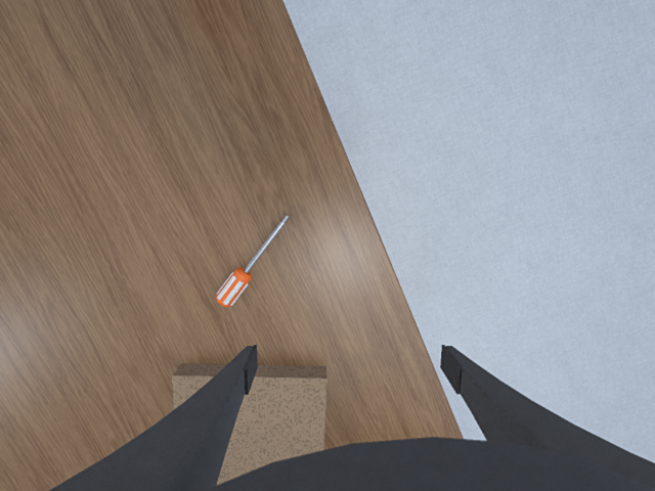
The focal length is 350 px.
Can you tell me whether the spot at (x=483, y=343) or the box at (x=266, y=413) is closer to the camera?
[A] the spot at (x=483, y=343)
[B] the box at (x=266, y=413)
[B] the box at (x=266, y=413)
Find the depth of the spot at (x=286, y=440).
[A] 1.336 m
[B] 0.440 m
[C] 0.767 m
[B] 0.440 m
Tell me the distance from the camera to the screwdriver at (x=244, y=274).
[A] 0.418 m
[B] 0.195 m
[A] 0.418 m
